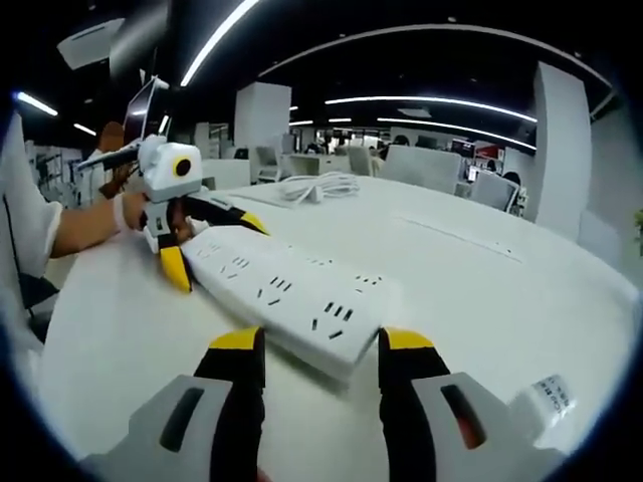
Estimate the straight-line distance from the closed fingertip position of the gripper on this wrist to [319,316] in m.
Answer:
0.01

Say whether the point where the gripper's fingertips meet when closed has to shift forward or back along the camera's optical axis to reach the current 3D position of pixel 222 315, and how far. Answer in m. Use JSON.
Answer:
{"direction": "forward", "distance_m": 0.022}

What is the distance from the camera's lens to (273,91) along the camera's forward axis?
13.166 ft

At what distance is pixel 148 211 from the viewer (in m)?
0.17

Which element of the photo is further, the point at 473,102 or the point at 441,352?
the point at 473,102

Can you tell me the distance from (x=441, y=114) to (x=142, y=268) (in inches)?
228.49

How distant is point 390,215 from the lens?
436 millimetres

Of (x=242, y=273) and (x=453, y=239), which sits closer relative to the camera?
(x=242, y=273)

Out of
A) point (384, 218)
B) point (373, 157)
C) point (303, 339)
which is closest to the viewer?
point (303, 339)

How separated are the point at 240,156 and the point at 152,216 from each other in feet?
12.64

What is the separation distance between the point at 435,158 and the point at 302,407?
3.999 feet

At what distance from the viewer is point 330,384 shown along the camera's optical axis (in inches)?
4.12

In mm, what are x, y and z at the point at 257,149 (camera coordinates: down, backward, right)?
(-1577, -3347, -1102)

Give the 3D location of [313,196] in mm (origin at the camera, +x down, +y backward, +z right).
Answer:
(-96, -465, -16)

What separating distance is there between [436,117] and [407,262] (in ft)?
18.31

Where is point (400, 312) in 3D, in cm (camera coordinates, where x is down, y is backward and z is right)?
(6.2, -16.5, 6.8)

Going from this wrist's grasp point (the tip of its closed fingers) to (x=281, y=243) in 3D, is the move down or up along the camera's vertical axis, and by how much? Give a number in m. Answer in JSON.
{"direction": "up", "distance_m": 0.052}

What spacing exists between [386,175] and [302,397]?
4.437 feet

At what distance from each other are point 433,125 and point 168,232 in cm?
570.9

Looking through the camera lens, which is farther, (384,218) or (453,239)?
(384,218)

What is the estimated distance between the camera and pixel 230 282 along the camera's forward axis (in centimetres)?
15.5

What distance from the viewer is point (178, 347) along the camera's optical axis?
11.1cm

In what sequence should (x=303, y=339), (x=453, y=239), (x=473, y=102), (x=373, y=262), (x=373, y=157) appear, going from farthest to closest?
(x=473, y=102) → (x=373, y=157) → (x=453, y=239) → (x=373, y=262) → (x=303, y=339)

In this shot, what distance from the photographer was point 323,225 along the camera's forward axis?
1.142ft

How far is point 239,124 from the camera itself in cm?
430.2

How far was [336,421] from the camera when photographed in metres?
0.08

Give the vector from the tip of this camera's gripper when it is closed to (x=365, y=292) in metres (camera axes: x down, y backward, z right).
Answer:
(-0.019, -0.012, 0.019)
